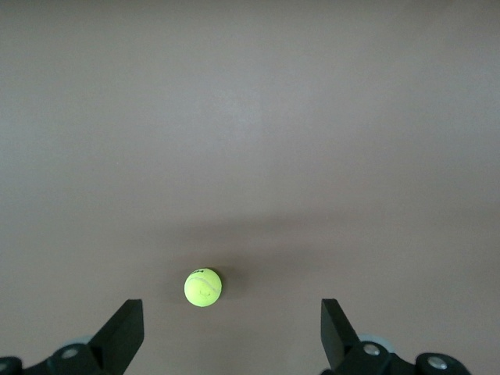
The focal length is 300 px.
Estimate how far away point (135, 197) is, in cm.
59.1
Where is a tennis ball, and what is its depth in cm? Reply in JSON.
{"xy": [204, 284], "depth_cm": 56.1}
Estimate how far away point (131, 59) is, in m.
0.556
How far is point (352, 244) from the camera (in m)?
0.608
